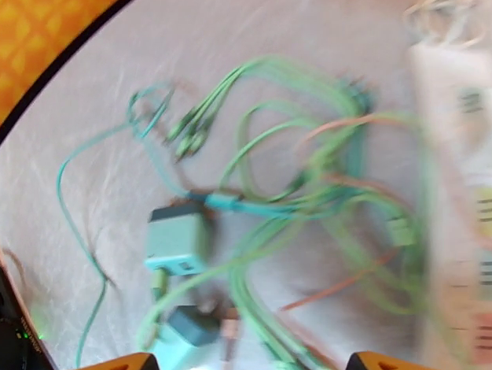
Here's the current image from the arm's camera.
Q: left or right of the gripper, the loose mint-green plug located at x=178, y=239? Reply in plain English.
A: To line up with the loose mint-green plug located at x=178, y=239, the gripper must shift left.
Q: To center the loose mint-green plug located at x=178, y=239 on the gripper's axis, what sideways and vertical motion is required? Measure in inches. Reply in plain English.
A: Aligning the claw with the loose mint-green plug located at x=178, y=239 in the gripper frame takes 2.0 in to the left and 1.5 in down.
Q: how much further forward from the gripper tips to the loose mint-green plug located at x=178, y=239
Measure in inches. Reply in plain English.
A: Along the tool axis, the loose mint-green plug located at x=178, y=239 sits beyond the tool tip by 4.6 in.
